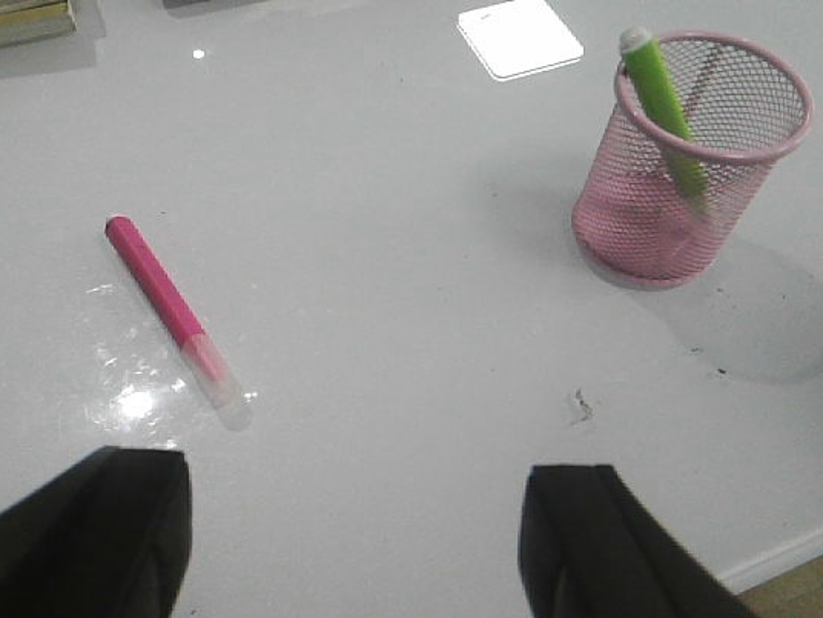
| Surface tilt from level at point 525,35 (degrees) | 0° |
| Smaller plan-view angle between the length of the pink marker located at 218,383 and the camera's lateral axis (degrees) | 54° |
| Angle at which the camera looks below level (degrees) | 55° |
